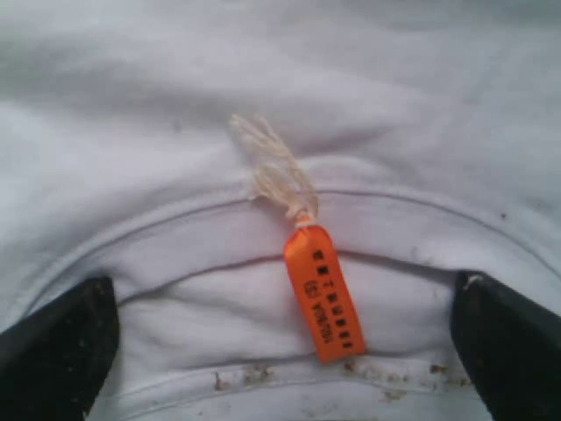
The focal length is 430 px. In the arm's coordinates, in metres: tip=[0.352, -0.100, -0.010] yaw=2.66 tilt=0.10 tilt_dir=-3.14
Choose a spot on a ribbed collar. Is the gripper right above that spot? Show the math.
Ribbed collar: pixel (175, 237)
Spot straight below the gripper: (282, 295)
Error right in the image ≈ -0.030 m
Error up in the image ≈ 0.018 m
Image right, in the arm's axes = (cos(yaw), sin(yaw)) = (cos(2.66), sin(2.66)) = (-0.886, 0.463)
Image up, in the arm's axes = (-sin(yaw), cos(yaw)) = (-0.463, -0.886)
Move = error right × image right + error up × image up = -0.030 × (-0.886, 0.463) + 0.018 × (-0.463, -0.886) = (0.018, -0.030) m
Target = tip + move = (0.352, -0.100) + (0.018, -0.030) = (0.370, -0.130) m
Length of the move = √(0.018² + (-0.030)²) = 0.035 m
Lined up (within 0.02 m)? 0.035 ≥ 0.02, so no
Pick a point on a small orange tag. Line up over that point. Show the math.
Small orange tag: pixel (325, 293)
Spot straight below the gripper: (282, 295)
Error right in the image ≈ 0.010 m
Error up in the image ≈ 0.007 m
Image right, in the arm's axes = (cos(yaw), sin(yaw)) = (cos(2.66), sin(2.66)) = (-0.886, 0.463)
Image up, in the arm's axes = (-sin(yaw), cos(yaw)) = (-0.463, -0.886)
Move = error right × image right + error up × image up = 0.010 × (-0.886, 0.463) + 0.007 × (-0.463, -0.886) = (-0.012, -0.002) m
Target = tip + move = (0.352, -0.100) + (-0.012, -0.002) = (0.340, -0.102) m
Length of the move = √((-0.012)² + (-0.002)²) = 0.012 m
Lined up to begin with (within 0.02 m)? 0.012 < 0.02, so yes
